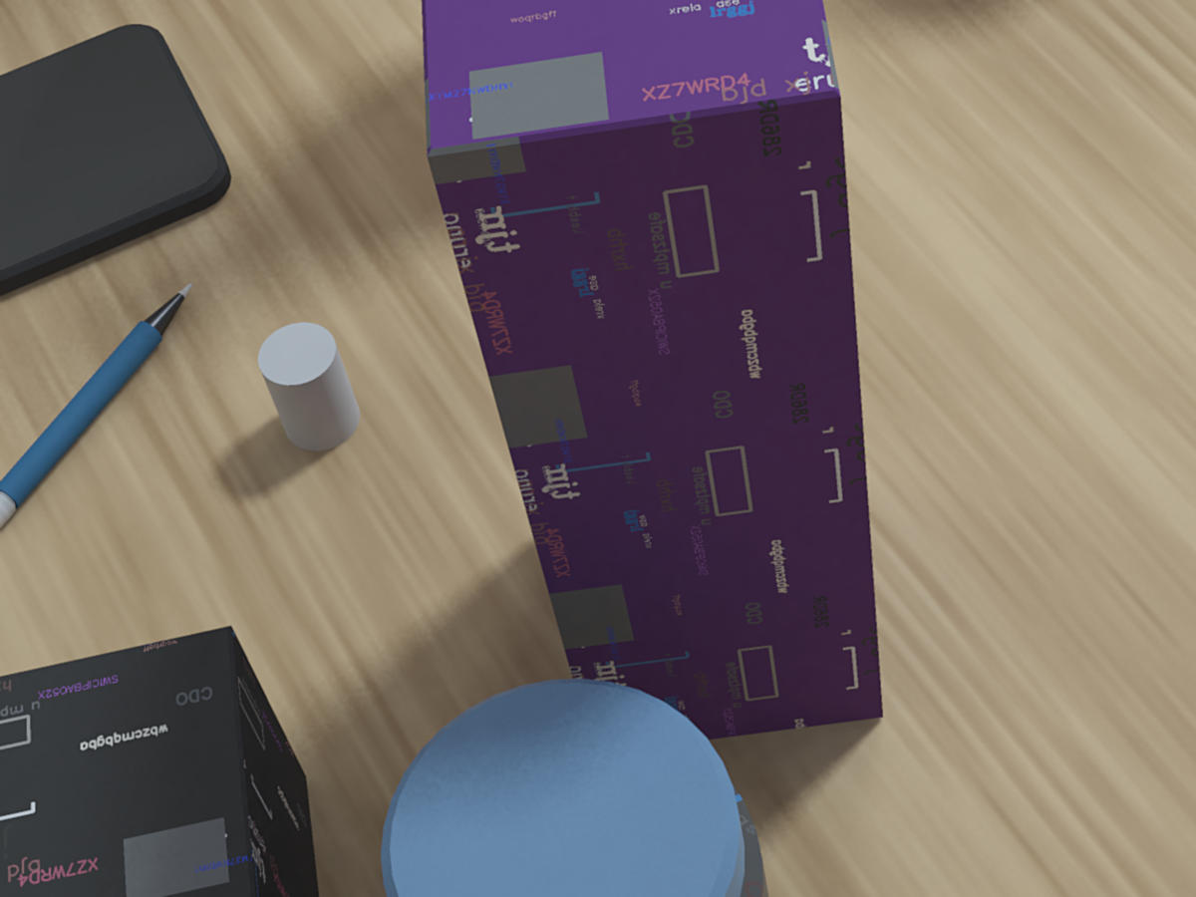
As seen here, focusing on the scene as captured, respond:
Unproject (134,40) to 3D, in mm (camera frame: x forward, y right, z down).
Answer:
(661, -132, -117)

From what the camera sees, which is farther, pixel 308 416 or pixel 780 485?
pixel 308 416

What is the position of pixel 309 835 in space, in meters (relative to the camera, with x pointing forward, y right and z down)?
(0.507, -0.063, 0.085)

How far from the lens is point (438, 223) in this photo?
2.018 feet

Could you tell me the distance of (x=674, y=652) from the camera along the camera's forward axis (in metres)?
0.482

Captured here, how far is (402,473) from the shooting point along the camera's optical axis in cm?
56.8

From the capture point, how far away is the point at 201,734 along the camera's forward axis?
0.453 meters

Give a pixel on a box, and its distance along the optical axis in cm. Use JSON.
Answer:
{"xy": [670, 337], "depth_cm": 39.9}

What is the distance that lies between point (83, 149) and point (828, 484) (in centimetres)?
28.7

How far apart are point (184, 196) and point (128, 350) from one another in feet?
0.172

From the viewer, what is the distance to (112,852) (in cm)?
44.0

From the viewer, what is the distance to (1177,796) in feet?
1.608

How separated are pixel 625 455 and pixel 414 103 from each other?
0.245 m

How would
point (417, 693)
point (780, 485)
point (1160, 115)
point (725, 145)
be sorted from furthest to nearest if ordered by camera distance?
point (1160, 115) > point (417, 693) > point (780, 485) > point (725, 145)

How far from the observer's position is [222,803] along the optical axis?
1.455 feet

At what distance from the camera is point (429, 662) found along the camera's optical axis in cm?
53.5

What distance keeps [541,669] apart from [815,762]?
2.65 inches

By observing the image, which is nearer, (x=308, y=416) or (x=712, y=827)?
(x=712, y=827)
